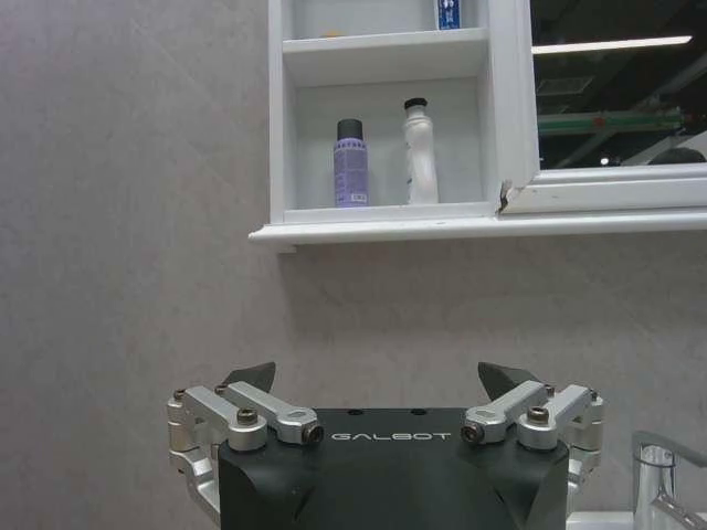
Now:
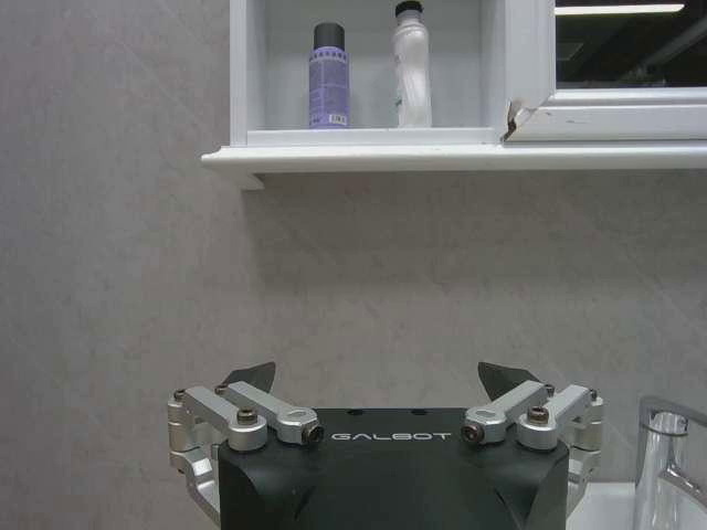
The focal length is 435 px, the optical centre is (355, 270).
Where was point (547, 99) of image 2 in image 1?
[532, 179]
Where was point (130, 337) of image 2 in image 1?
[183, 381]
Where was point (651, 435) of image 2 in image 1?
[642, 466]
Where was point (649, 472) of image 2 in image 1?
[643, 500]
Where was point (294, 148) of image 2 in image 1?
[324, 225]
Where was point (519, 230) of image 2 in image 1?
[519, 283]
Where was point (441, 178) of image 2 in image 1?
[449, 239]
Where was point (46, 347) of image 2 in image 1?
[112, 390]
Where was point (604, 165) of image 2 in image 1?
[586, 231]
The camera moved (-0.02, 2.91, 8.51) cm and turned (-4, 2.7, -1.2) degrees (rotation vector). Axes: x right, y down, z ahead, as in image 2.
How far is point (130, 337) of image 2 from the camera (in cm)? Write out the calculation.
In image 1: (183, 381)
Lens distortion: small
Without the rotation = (183, 381) rotated by (4, -2.7, 1.2) degrees = (160, 347)
Parallax in x = 160 - 130 = 30 px
Pixels from centre = 160 - 355 = -195 px
Depth = (focal length * move right - pixels from centre * move ahead) / parallax = (435 * (-0.02) - (-195) * 8.51) / 30 = (-8.7 - (-1659.45)) / 30 = 1650.75 / 30 = 55.0 cm
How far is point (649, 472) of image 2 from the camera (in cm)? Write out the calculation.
In image 1: (643, 500)
Lens distortion: small
Without the rotation = (643, 500) rotated by (4, -2.7, 1.2) degrees = (601, 462)
Parallax in x = 601 - 649 = -48 px
Pixels from centre = 601 - 355 = 246 px
Depth = (focal length * move right - pixels from centre * move ahead) / parallax = (435 * (-0.02) - 246 * 8.51) / (-48) = (-8.7 - 2093.46) / (-48) = -2102.16 / (-48) = 43.8 cm
